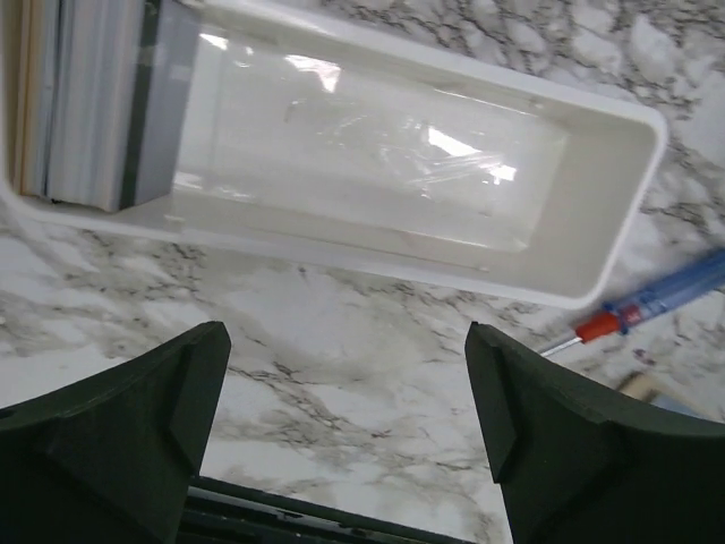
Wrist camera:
Q1. please estimate depth for the surface at (3, 399)
Measure in metres. Answer in a sentence.
A1. The distance between the lens and the surface at (3, 399) is 0.26 meters.

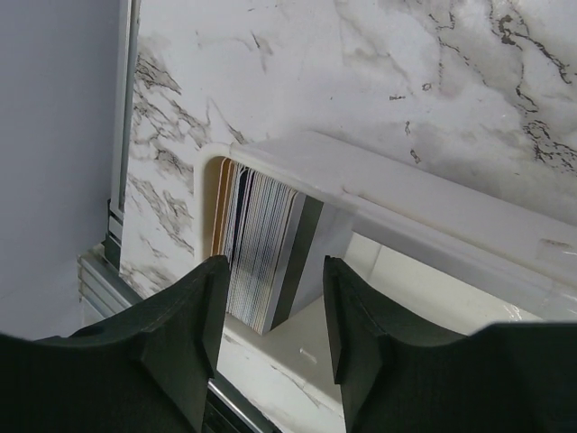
Q2. please estimate depth for the surface at (243, 53)
Measure in metres. Answer in a sentence.
A2. The distance between the lens and the surface at (243, 53) is 0.18 meters.

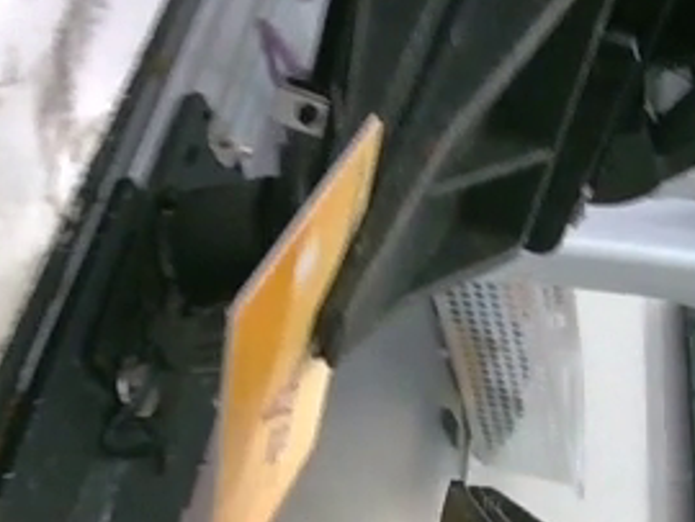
Q3. please estimate depth for the surface at (400, 371)
Measure in metres. Answer in a sentence.
A3. The distance between the lens and the surface at (400, 371) is 0.88 meters.

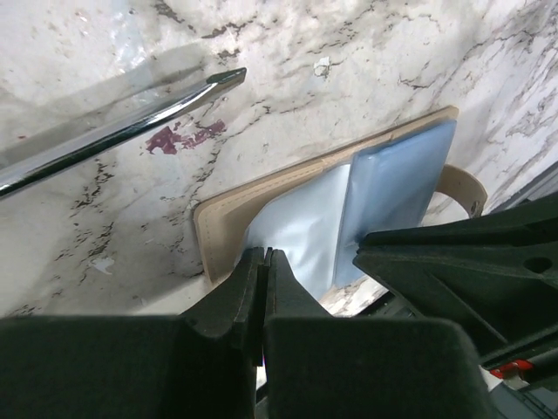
Q4. please estimate depth for the surface at (481, 209)
Measure in metres. Answer in a sentence.
A4. The distance between the lens and the surface at (481, 209) is 0.21 meters.

